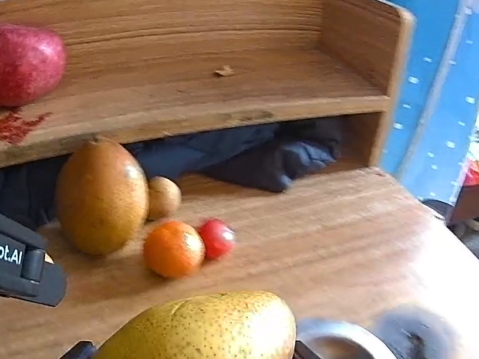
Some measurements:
- With fingers that open to 0.03 m, is the brown pear too wide for the gripper to close around it?
= Yes.
- what move in the camera's directions, left/right, up/down and forward/back, gets the small brown fruit located at x=164, y=196 to where the brown pear located at x=101, y=204 is? Measure in m.
= left by 0.032; down by 0.009; back by 0.046
